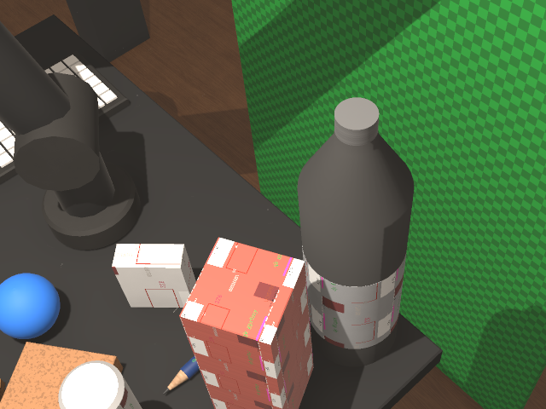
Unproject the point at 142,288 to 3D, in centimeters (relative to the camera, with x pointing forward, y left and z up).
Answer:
(74.4, 13.2, -8.5)

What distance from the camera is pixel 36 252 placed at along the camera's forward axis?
0.83 metres

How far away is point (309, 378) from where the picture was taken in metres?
0.71

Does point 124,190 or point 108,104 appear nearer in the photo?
point 124,190

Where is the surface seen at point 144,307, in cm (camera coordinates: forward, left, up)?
(77.6, 13.5, -10.8)

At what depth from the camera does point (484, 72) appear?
0.93 metres

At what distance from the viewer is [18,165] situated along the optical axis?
710 millimetres

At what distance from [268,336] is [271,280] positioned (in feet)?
0.15

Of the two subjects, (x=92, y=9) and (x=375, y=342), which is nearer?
(x=375, y=342)

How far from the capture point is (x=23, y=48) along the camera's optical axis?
66.4 cm

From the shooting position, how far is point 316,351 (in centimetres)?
73.2

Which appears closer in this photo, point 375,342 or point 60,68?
point 375,342

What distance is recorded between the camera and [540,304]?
1141 millimetres

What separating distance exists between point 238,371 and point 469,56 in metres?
0.55

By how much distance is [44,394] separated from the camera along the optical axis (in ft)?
2.29

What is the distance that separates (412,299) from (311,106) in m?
0.45

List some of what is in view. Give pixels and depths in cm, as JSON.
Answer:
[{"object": "box", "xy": [153, 274], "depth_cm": 72.0}]

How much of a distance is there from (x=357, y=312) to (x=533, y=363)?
2.486ft
